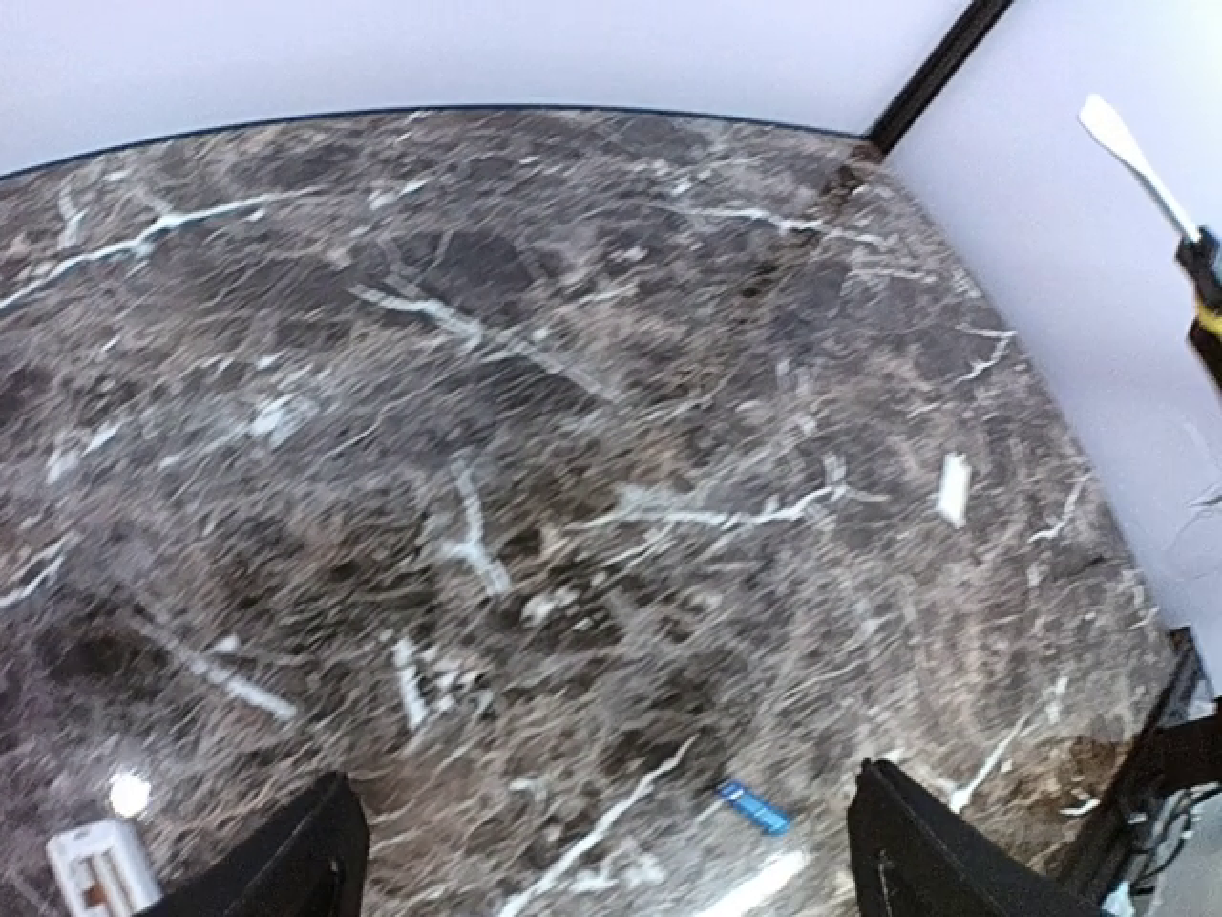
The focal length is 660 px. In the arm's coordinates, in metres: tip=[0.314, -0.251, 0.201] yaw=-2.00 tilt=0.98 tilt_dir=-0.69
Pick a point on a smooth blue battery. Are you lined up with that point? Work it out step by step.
Smooth blue battery: at (770, 820)
Where the gripper would land if lowered straight down: (447, 797)
Offset right in the image ≈ 0.156 m
Offset up in the image ≈ -0.014 m
Image right, in the arm's axes = (cos(yaw), sin(yaw)) = (cos(-2.00), sin(-2.00)) = (-0.416, -0.909)
Image up, in the arm's axes = (-sin(yaw), cos(yaw)) = (0.909, -0.416)
Move = offset right × image right + offset up × image up = 0.156 × (-0.416, -0.909) + (-0.014) × (0.909, -0.416) = (-0.078, -0.136) m
Target = tip + move = (0.314, -0.251) + (-0.078, -0.136) = (0.236, -0.387) m
Length of the move = √((-0.078)² + (-0.136)²) = 0.157 m
Lined up (within 0.02 m)? 0.157 ≥ 0.02, so no
